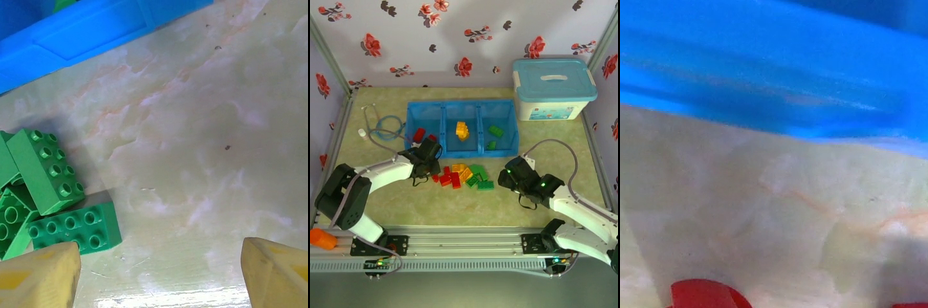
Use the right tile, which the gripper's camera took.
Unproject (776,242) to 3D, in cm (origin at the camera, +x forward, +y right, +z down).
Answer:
(11.7, 0.1, 2.5)

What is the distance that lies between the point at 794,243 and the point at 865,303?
3.0 cm

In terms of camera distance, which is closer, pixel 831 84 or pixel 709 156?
pixel 831 84

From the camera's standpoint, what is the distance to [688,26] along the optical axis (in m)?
0.054

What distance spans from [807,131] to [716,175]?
3.3 cm

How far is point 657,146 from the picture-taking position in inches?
4.21

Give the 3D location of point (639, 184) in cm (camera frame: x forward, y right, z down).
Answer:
(10.6, -3.6, 0.8)

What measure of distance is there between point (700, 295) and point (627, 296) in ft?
0.069

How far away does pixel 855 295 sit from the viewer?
0.407 ft

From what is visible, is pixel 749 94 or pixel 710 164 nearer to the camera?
pixel 749 94

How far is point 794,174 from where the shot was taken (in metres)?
0.118

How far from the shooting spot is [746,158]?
11.4cm

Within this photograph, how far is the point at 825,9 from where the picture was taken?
11.6cm

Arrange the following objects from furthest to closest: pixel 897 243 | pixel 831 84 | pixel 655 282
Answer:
1. pixel 897 243
2. pixel 655 282
3. pixel 831 84

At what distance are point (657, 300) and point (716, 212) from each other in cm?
2.9

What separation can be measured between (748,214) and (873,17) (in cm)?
6.5

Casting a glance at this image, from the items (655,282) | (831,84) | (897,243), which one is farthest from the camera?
(897,243)

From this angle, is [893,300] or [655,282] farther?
[893,300]

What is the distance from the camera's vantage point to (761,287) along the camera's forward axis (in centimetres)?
11.6

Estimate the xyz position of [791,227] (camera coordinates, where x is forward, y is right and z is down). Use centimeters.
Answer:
(11.8, 0.5, 2.1)

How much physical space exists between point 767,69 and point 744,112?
0.027 m

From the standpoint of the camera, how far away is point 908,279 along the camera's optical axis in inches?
5.07

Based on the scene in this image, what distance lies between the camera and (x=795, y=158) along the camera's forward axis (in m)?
0.118
